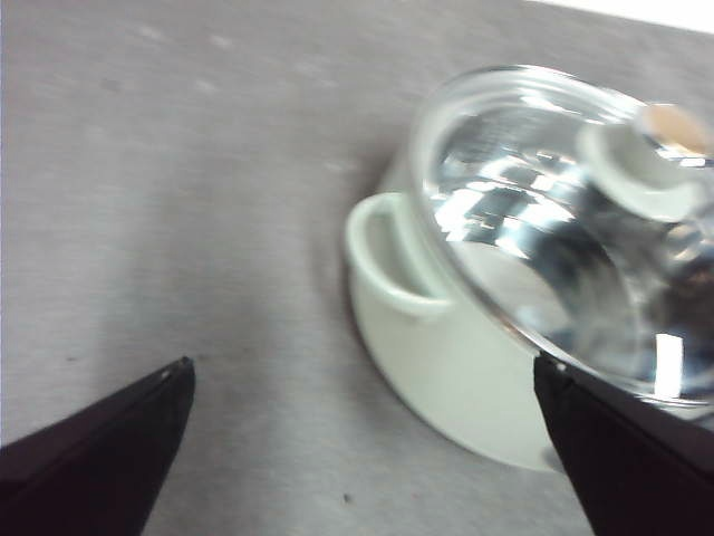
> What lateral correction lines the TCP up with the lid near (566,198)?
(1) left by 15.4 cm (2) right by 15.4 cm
2
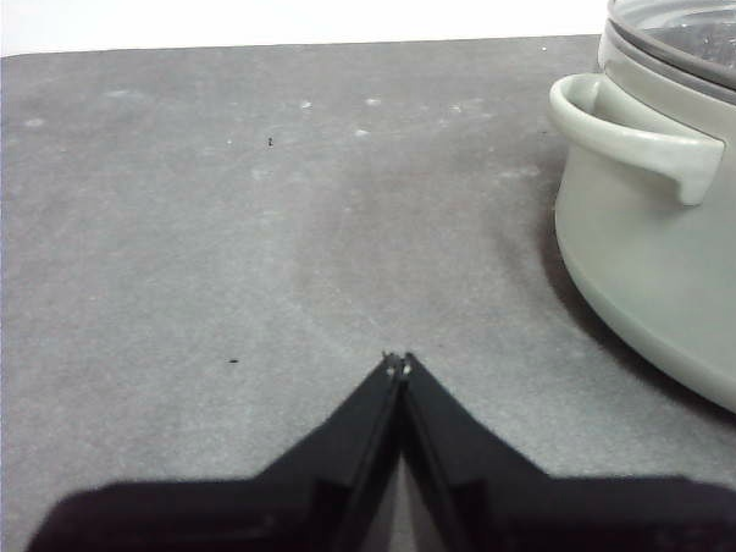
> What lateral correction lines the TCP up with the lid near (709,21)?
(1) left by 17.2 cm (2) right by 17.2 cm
2
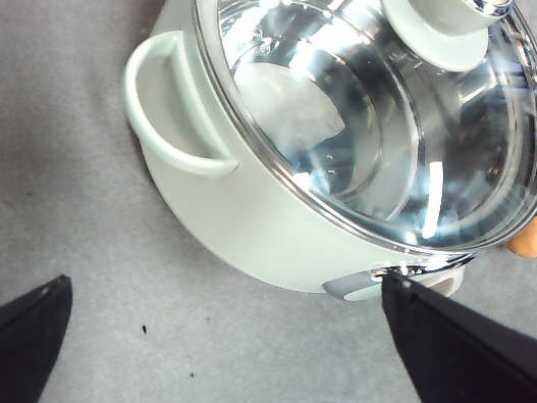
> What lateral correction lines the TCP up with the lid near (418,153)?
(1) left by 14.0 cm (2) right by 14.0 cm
2
